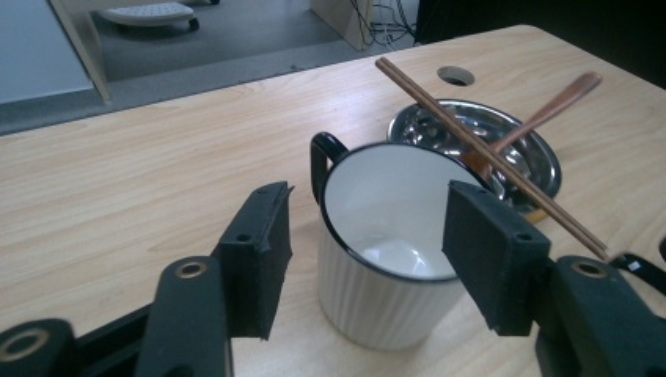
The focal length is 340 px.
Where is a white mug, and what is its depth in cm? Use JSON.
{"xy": [391, 288], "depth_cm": 14.4}
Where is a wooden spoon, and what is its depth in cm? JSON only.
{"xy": [588, 80], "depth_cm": 28.2}
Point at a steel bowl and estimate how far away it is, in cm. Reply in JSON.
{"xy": [417, 129], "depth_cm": 29.8}
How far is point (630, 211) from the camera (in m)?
0.304
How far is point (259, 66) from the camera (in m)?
1.548
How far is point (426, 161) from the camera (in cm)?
19.7
